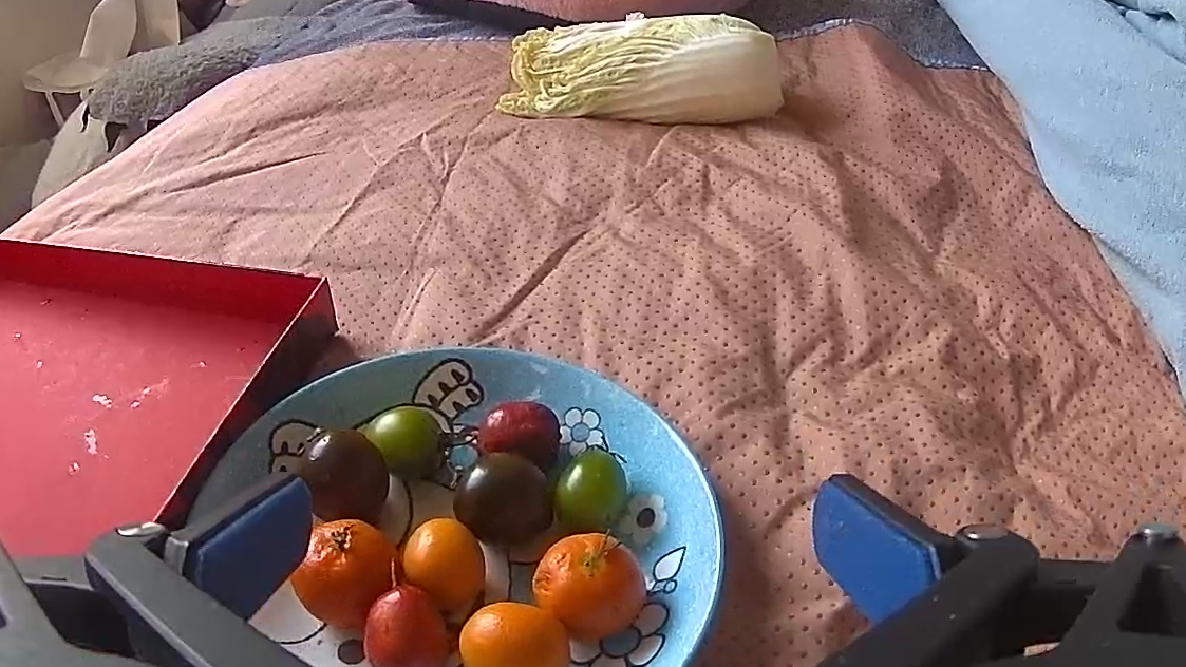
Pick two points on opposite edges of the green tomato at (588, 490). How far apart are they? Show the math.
True size ≈ 2.8 cm
Edge pixels: (553, 490), (627, 490)
Size in pixels = 627 − 553 = 74 px
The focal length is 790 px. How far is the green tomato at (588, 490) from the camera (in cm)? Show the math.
Distance = focal length × true size ÷ size in pixels = 790 × 2.8 ÷ 74 = 29.9 cm
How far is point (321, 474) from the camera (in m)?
0.294
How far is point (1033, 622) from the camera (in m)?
0.074
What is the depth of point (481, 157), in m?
0.533
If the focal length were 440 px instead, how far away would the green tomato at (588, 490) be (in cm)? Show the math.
Distance = focal length × true size ÷ size in pixels = 440 × 2.8 ÷ 74 = 16.6 cm
